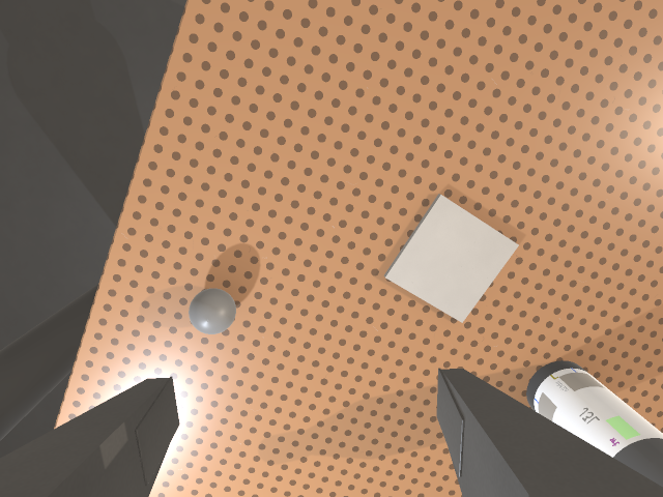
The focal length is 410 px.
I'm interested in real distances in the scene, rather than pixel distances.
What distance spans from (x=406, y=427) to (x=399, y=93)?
0.325 meters

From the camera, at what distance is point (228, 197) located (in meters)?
0.359

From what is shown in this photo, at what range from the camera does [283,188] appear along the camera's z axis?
1.181ft

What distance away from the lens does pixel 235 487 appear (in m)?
0.434

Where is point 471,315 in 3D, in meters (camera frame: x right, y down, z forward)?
(0.136, 0.065, 0.401)

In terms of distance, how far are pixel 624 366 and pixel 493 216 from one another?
0.219m

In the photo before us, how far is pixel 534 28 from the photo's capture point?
0.340 meters

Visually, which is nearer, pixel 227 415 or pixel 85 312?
pixel 227 415

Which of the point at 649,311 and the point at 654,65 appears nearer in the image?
the point at 654,65

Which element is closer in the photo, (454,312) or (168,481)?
(454,312)

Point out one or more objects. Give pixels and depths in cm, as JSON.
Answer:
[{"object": "ball", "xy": [212, 311], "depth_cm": 34.4}, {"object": "tile", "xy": [451, 259], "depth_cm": 37.8}, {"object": "bottle", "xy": [597, 416], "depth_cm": 34.2}]

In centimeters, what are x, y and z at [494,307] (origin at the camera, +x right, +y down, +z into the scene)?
(15.8, 5.7, 40.0)

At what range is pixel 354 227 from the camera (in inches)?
14.65

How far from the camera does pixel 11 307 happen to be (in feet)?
3.855

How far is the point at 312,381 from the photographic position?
1.340 ft

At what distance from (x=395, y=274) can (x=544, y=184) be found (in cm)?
15.6

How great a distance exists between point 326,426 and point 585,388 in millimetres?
245

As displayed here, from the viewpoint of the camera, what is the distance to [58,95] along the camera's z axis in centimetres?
104.6
